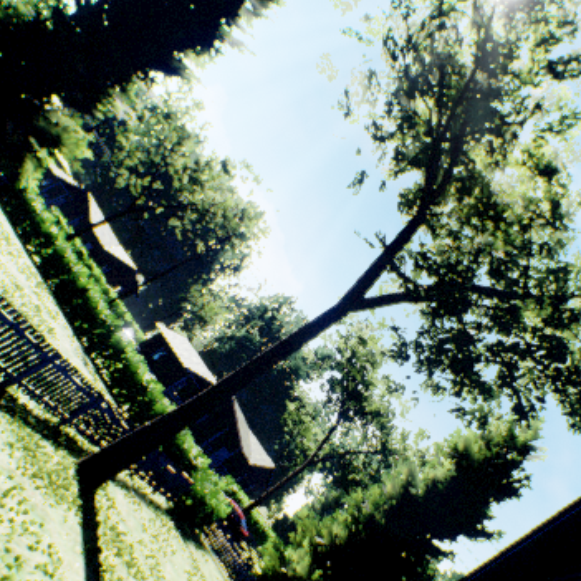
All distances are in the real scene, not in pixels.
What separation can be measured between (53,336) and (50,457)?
1107 cm

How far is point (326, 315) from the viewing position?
15.3 metres

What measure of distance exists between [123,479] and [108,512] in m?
4.32

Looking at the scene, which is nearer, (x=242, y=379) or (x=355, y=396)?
(x=242, y=379)

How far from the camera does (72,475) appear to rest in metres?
12.3

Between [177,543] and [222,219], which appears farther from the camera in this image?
[222,219]

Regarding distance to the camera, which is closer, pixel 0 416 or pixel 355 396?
pixel 0 416

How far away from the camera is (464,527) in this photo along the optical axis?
2159 centimetres

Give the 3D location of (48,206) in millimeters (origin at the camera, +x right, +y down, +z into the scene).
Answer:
(-33177, -10973, 80086)

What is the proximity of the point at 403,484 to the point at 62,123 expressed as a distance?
84.3 feet

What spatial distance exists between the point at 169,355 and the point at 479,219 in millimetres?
50502

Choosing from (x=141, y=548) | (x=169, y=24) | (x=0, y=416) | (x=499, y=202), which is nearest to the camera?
(x=0, y=416)

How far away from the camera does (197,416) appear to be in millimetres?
13842

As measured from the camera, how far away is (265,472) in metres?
60.6

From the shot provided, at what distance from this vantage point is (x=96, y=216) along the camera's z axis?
76.3 metres

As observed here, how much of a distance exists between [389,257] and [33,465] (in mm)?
11135

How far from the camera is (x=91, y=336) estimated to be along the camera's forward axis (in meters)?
30.3

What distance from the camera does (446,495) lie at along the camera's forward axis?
21736mm

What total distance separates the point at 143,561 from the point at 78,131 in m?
24.1

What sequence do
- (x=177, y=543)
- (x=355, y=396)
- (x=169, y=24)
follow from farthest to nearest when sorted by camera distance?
(x=355, y=396) → (x=169, y=24) → (x=177, y=543)

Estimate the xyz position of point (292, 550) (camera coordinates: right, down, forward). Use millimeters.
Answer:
(71, 10730, 20579)

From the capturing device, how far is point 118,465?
13.1 meters

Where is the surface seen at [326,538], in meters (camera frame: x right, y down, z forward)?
(1.62, 11.07, 22.15)
